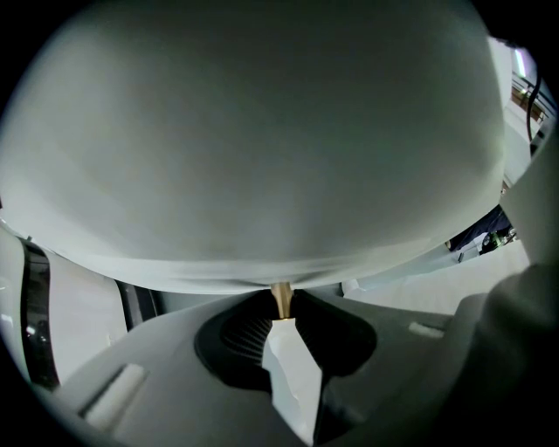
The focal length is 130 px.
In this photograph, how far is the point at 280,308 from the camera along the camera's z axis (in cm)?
9.5

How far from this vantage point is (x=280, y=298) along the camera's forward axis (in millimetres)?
95

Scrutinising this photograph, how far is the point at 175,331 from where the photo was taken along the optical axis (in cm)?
3.5
